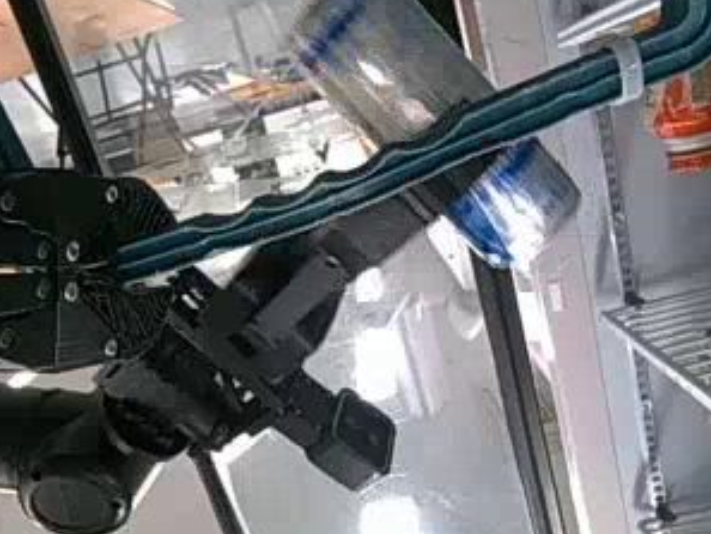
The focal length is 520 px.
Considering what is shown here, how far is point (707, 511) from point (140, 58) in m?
0.935

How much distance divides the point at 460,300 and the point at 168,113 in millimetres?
477

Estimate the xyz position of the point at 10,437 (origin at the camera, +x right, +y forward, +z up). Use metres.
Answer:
(-0.238, 0.347, -0.118)

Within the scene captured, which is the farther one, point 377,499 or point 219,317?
point 377,499

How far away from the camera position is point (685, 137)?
418mm

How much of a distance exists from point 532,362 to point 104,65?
69.9cm

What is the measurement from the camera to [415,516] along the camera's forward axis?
2.694ft

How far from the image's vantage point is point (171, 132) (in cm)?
72.2

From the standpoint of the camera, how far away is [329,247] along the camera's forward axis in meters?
0.221

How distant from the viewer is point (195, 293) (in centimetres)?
29.8

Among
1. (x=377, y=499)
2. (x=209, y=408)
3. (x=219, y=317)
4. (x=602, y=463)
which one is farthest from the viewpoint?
(x=377, y=499)

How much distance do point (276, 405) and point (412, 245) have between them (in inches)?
16.75

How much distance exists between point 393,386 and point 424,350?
75 millimetres

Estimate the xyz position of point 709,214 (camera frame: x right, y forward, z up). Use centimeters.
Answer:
(36.0, 53.8, 5.4)

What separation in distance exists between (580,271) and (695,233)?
117 millimetres

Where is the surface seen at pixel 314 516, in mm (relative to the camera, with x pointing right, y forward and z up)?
(-68, 858, -417)

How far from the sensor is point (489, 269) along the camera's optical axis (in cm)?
62.1

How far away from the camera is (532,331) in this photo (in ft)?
2.066

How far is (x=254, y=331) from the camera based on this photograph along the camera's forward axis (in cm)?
24.7

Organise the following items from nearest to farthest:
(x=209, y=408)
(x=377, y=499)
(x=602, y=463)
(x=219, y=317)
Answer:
1. (x=219, y=317)
2. (x=209, y=408)
3. (x=602, y=463)
4. (x=377, y=499)

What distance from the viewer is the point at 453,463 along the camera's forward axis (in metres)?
0.779

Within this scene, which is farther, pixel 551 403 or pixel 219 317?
pixel 551 403

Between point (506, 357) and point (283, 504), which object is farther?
point (283, 504)
